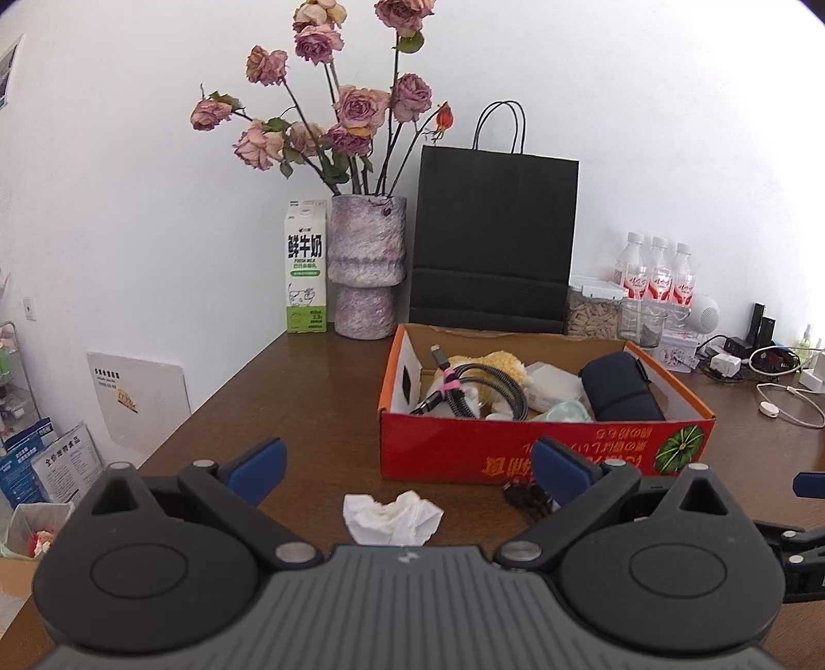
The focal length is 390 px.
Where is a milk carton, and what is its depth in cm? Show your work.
Pixel: (307, 268)
Edge pixels: (284, 266), (326, 266)
Size in pixels = 326 - 284 = 42 px
Real size ~ 7.2 cm
Depth = focal length * real size / size in pixels = 390 * 7.2 / 42 = 66.9 cm
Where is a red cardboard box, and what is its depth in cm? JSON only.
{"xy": [464, 442], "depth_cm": 29.6}
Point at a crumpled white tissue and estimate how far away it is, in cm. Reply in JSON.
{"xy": [391, 518], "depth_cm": 25.4}
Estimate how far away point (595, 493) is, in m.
0.077
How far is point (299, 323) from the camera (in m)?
0.661
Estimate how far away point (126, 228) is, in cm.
73.3
